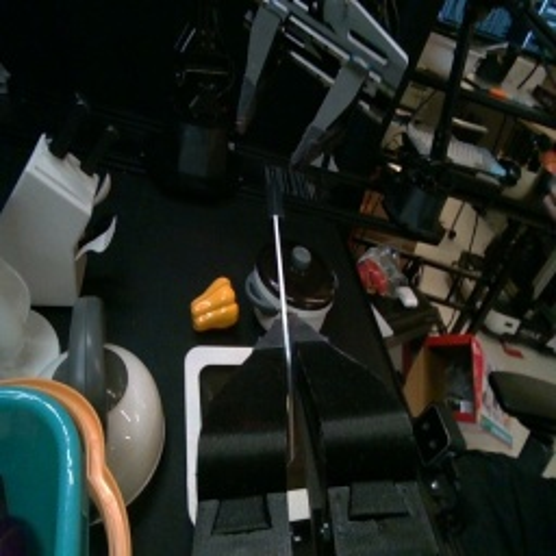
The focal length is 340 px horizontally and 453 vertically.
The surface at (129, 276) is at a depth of 500 mm.
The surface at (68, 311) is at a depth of 431 mm.
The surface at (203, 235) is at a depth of 613 mm.
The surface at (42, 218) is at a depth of 372 mm.
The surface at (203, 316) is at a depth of 453 mm.
